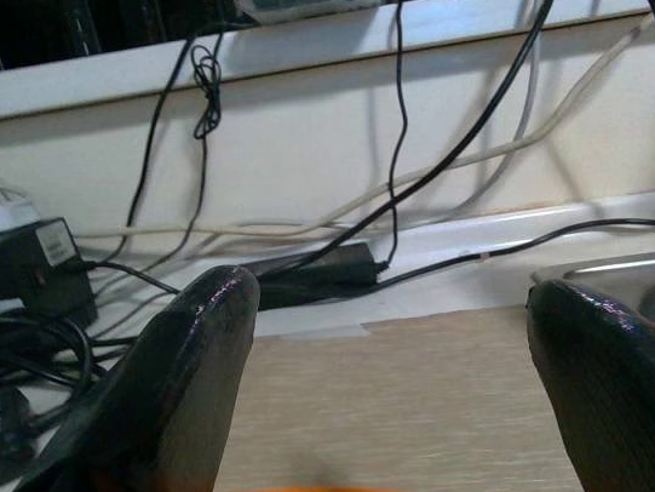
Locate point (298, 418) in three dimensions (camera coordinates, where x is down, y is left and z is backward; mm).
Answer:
(101, 17, -282)

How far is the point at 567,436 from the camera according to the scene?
0.084m

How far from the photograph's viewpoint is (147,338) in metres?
0.072

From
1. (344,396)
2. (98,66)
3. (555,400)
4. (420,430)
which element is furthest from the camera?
(98,66)

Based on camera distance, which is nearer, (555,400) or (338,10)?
(555,400)

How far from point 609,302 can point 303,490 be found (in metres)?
0.174

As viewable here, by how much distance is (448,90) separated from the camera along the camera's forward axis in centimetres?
44.7

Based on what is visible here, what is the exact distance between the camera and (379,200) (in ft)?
1.551

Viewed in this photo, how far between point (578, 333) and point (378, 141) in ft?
1.315

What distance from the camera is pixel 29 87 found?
454 mm

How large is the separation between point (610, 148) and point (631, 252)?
10.8cm

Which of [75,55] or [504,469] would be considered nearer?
[504,469]

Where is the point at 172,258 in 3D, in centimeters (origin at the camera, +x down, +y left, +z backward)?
(1.4, 15.8, -50.6)

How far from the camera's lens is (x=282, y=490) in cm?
21.1

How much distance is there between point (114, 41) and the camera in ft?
1.652

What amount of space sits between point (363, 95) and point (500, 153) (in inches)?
5.34

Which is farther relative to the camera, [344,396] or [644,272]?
[644,272]

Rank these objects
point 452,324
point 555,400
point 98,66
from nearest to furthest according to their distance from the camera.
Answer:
1. point 555,400
2. point 452,324
3. point 98,66

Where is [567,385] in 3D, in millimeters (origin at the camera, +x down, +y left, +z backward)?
(25, -42, -82)

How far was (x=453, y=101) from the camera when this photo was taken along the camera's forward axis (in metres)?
0.450

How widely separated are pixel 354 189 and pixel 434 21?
0.165m

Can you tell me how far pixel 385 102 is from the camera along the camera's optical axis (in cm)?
45.2

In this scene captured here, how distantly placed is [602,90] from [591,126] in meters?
0.034
